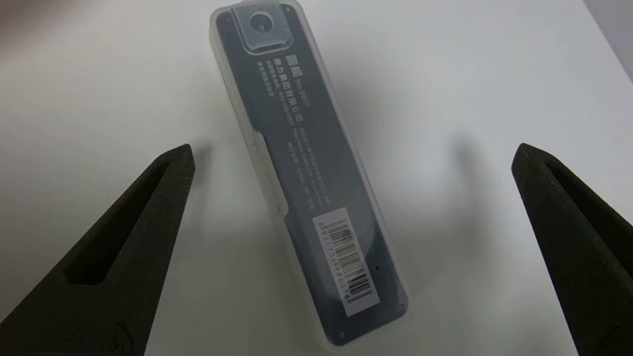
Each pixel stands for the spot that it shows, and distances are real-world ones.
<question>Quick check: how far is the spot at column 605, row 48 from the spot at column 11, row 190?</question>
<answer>307 millimeters.</answer>
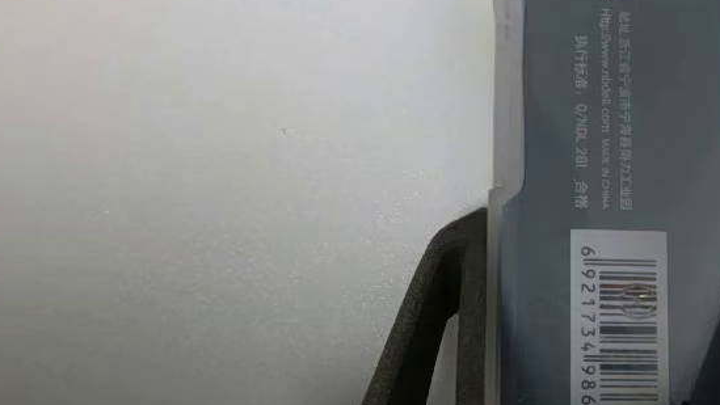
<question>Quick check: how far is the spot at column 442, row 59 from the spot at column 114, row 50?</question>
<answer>52 millimeters.</answer>
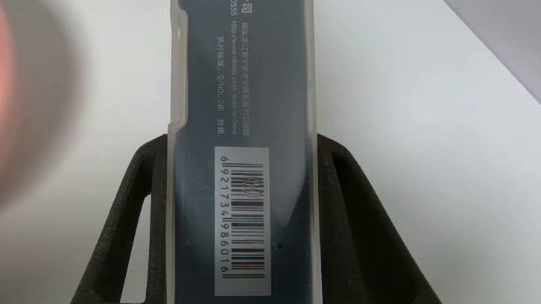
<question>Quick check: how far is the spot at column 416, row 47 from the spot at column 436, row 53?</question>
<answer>13 millimeters.</answer>
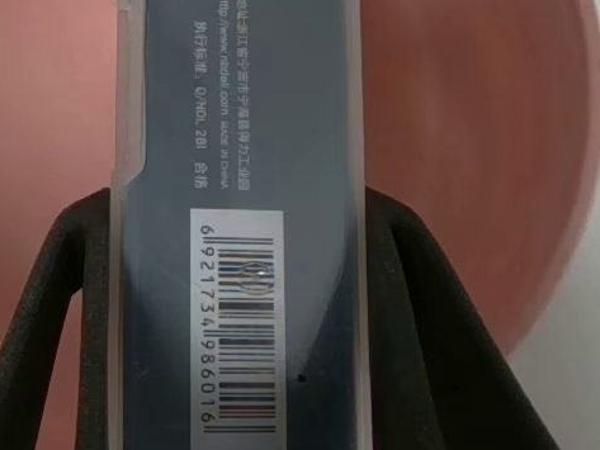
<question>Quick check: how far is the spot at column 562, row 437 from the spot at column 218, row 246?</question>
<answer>152 millimeters.</answer>
